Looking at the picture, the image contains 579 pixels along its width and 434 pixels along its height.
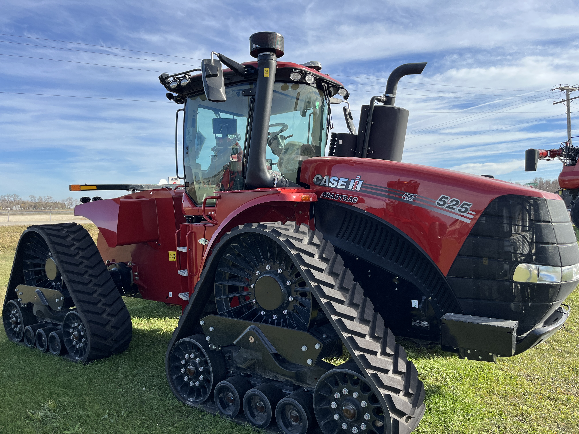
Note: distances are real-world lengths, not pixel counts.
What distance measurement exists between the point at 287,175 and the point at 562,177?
14.5m

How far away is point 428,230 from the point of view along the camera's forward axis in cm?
280

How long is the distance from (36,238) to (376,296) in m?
4.38

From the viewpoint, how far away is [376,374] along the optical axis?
97.9 inches

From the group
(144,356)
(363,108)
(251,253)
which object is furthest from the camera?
(144,356)

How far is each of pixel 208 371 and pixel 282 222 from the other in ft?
4.40

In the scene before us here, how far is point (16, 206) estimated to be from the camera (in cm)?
6331

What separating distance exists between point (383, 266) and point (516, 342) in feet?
3.12

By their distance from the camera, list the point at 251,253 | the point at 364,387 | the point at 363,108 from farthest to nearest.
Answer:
1. the point at 363,108
2. the point at 251,253
3. the point at 364,387

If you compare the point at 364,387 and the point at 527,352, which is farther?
the point at 527,352

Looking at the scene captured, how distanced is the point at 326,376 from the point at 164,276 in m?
2.78

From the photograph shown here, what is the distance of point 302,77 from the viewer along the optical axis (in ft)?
12.3

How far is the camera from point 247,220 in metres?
3.46

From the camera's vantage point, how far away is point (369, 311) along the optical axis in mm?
2785

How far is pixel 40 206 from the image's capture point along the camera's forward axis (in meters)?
63.7

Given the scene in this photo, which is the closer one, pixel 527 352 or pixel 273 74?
pixel 273 74

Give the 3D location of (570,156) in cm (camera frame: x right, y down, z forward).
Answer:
(1029, -221, 1560)

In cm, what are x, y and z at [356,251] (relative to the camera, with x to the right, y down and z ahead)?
(49, 25, 310)

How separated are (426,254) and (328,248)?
2.12ft

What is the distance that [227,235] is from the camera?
10.3 feet

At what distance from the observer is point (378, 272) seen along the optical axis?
9.98ft

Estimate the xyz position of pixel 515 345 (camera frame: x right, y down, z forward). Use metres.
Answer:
(1.38, 0.79, 2.61)
